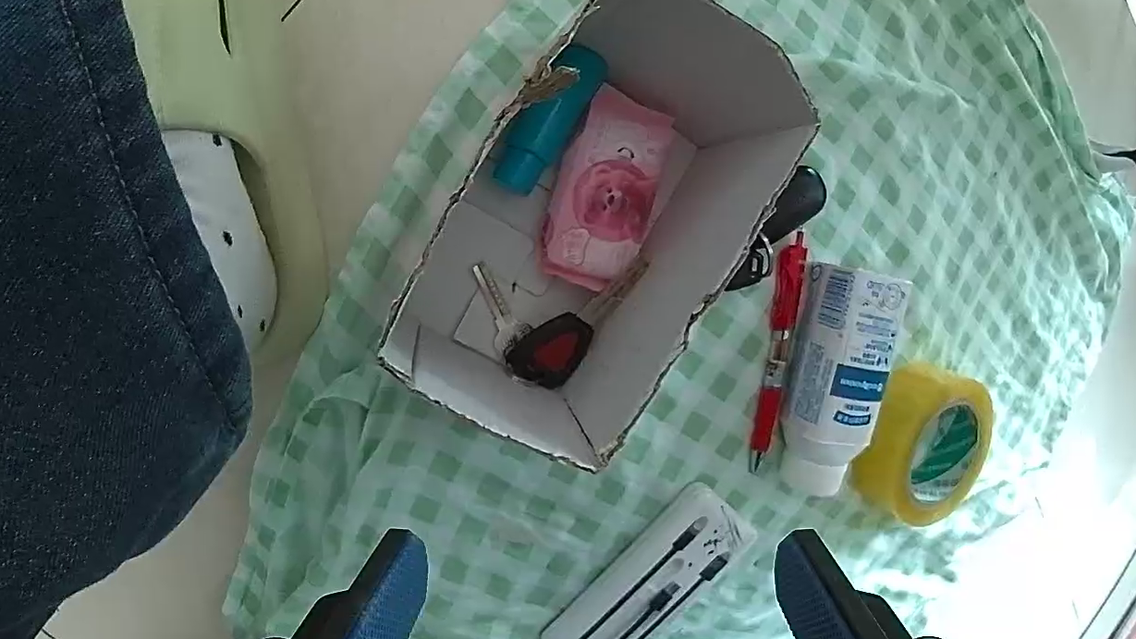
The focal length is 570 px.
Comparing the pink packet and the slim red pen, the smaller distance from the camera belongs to the pink packet.
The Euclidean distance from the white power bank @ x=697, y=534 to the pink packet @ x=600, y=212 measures 197 mm.
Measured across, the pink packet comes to 47 mm.
